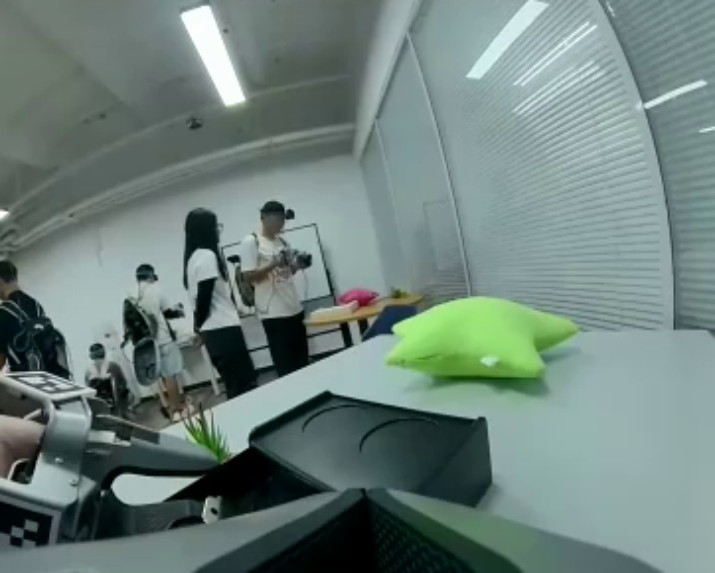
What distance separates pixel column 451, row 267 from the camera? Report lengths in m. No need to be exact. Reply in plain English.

The distance between the lens and pixel column 451, row 267 is 1.67m.

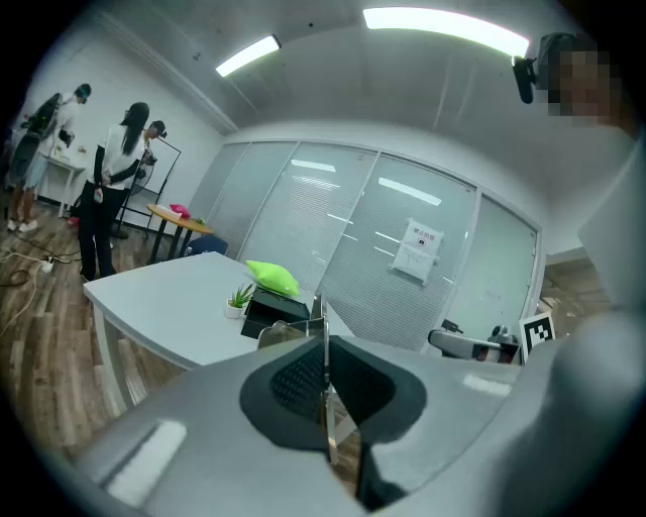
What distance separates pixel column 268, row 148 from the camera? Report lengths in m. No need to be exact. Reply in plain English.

The distance between the lens and pixel column 268, row 148 is 1.82m.

